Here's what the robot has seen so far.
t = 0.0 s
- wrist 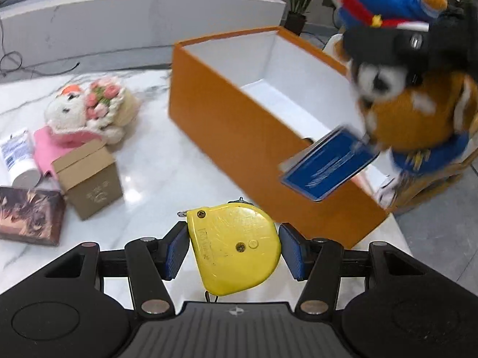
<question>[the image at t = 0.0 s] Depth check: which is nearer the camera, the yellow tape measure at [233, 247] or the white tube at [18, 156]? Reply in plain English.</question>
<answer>Closer: the yellow tape measure</answer>
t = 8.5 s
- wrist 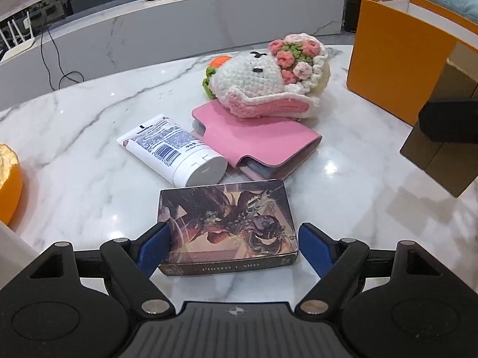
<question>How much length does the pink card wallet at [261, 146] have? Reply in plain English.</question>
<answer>Around 10.5cm, longest side.</answer>
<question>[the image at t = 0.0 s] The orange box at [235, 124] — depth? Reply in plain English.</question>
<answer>Estimated at 26.9cm.</answer>
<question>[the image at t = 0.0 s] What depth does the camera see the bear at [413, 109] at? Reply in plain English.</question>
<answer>The camera is 9.2cm from the bear at [413, 109].</answer>
